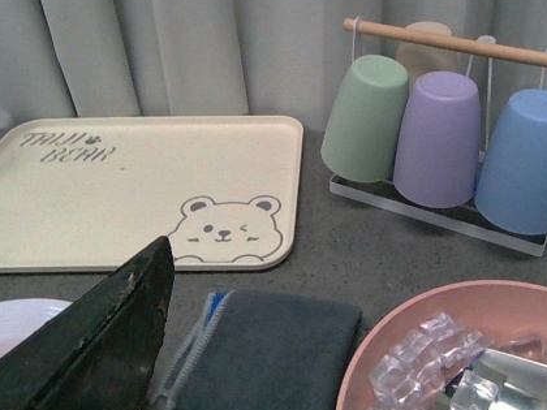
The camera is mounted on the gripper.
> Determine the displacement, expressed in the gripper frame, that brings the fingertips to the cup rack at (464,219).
4.7 in to the right; 10.1 in down; 12.7 in forward
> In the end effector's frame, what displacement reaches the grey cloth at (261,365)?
2.4 in to the left; 10.3 in down; 6.5 in forward
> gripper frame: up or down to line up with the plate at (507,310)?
down
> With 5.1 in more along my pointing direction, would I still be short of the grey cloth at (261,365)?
yes
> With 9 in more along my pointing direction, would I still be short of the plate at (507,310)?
no
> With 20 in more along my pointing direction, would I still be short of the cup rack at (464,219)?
no
